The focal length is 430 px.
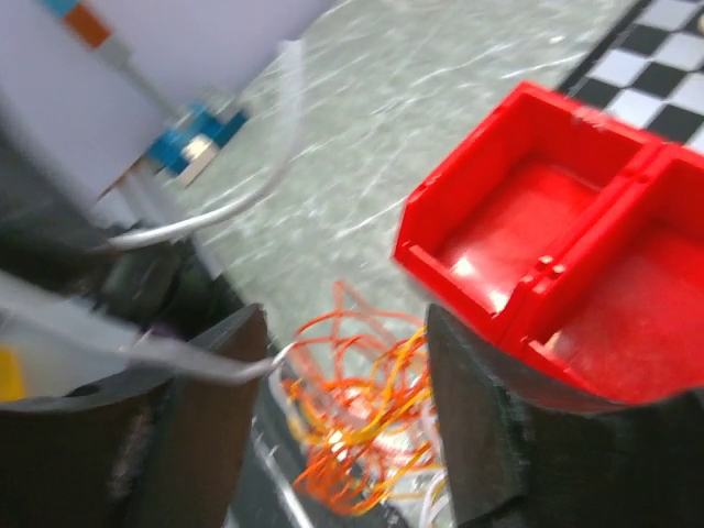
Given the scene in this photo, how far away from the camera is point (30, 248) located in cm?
6.9

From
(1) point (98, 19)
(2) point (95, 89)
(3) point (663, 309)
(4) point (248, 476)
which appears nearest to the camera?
(3) point (663, 309)

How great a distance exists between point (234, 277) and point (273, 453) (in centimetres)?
19.4

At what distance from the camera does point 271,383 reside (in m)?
0.411

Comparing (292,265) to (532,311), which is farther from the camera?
(292,265)

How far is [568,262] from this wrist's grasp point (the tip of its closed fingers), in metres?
0.194

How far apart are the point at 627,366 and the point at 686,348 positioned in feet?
0.133

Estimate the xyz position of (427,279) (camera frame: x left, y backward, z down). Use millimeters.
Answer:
(-55, -360, 15)

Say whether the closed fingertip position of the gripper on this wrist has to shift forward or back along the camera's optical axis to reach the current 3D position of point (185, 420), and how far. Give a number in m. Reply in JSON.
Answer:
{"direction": "back", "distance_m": 0.069}

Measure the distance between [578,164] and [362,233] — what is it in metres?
0.206

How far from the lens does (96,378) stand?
0.498 m

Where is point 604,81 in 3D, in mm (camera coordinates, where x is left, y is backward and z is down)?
(-222, -390, -164)

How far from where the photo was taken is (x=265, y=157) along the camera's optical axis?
1.787ft

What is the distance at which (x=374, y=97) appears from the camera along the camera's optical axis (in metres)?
0.519

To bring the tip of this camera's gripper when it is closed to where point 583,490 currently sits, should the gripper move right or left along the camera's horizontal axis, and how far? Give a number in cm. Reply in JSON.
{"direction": "right", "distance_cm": 3.1}

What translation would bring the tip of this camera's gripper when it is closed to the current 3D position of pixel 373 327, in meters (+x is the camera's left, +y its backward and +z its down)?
(-0.017, -0.250, 0.042)

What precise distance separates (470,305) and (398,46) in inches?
14.54

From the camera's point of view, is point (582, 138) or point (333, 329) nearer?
point (582, 138)

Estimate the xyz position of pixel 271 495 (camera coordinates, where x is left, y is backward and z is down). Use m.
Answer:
(0.076, -0.365, 0.199)

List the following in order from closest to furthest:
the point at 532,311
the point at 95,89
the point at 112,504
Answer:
the point at 112,504 → the point at 532,311 → the point at 95,89

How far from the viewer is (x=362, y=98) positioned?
1.723 ft

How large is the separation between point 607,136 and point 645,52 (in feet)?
0.476

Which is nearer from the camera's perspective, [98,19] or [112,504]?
[112,504]

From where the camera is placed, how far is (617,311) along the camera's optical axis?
1.075 feet

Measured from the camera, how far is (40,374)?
53.4 cm

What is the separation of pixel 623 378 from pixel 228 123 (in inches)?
20.66

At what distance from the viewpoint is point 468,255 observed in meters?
0.391
